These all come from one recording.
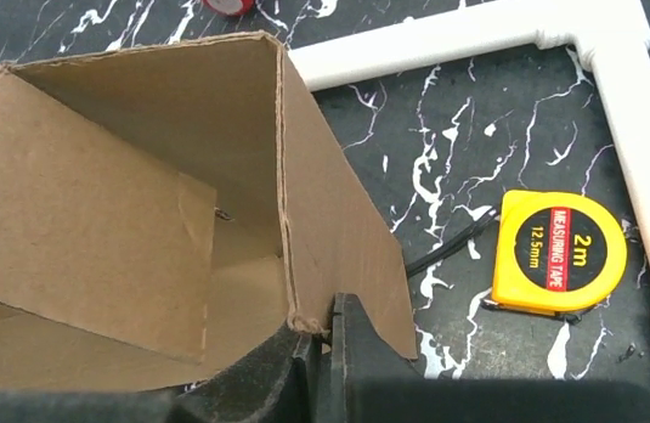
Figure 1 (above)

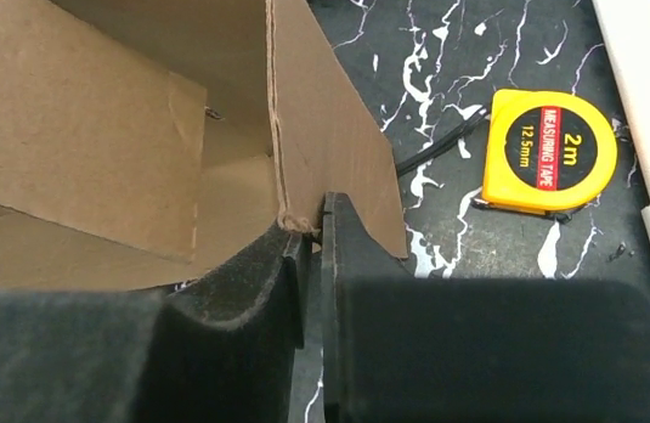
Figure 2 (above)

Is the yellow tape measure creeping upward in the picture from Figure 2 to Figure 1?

No

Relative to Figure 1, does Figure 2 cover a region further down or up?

Down

